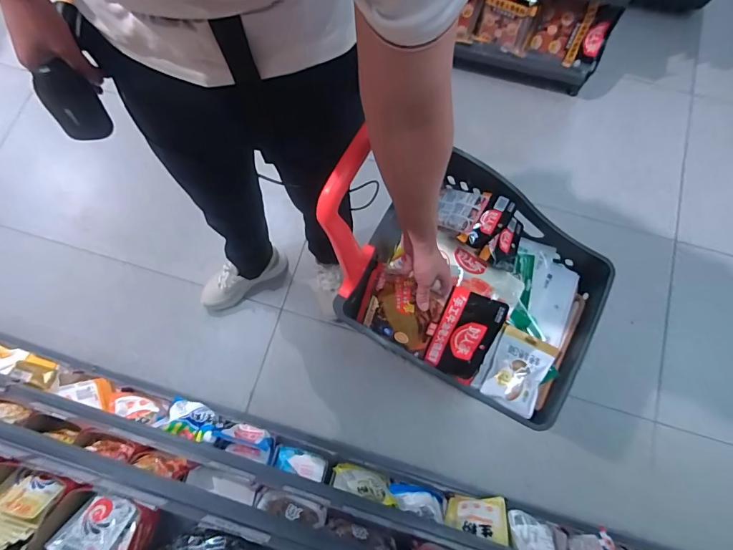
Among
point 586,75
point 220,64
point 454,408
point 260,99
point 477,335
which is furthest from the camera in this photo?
point 586,75

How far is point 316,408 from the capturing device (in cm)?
121.0

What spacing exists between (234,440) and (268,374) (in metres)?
0.291

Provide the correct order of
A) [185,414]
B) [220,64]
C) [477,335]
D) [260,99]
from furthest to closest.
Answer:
[185,414]
[477,335]
[260,99]
[220,64]

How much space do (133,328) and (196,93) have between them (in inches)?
38.77

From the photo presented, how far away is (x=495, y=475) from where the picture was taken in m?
1.194

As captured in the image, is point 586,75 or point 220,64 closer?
point 220,64

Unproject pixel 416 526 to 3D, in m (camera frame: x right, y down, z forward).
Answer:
(0.101, 0.513, 0.819)

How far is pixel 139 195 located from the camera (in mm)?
1453

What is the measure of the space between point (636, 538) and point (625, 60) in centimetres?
160.7

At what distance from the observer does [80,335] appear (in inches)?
48.64

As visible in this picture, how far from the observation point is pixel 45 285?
1.322 metres

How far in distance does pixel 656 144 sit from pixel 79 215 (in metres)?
2.076

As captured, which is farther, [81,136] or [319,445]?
[319,445]

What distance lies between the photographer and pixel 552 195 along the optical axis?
1.503 m

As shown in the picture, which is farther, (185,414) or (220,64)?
(185,414)

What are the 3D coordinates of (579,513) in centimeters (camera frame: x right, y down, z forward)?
(61.5, 68.9, 116.0)

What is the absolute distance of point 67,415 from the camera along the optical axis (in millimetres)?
847

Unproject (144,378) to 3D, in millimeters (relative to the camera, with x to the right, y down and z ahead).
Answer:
(-647, 301, 1169)

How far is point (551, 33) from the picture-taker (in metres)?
1.318

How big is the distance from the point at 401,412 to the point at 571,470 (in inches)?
20.90

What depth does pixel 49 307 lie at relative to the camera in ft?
4.205

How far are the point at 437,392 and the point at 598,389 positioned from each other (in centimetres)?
51.3
